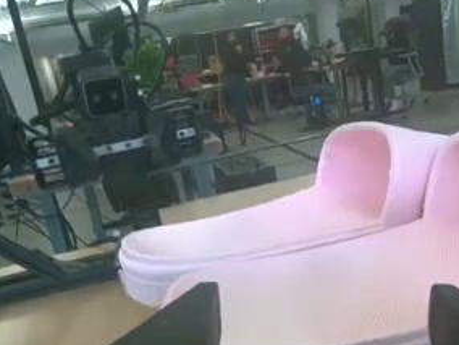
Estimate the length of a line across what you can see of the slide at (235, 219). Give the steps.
Actual size ~ 15.6 cm
Opposite edges: (120, 258), (433, 154)
Size in pixels = sqrt((433 - 120)**2 + (258 - 154)**2) = 330 px
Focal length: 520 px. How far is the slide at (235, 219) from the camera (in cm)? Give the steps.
Depth = focal length * actual size / size in pixels = 520 * 15.6 / 330 = 24.6 cm
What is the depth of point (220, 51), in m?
4.273
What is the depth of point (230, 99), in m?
4.331
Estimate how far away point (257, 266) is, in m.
0.217
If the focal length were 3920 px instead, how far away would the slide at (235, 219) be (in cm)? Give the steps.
Depth = focal length * actual size / size in pixels = 3920 * 15.6 / 330 = 185.3 cm
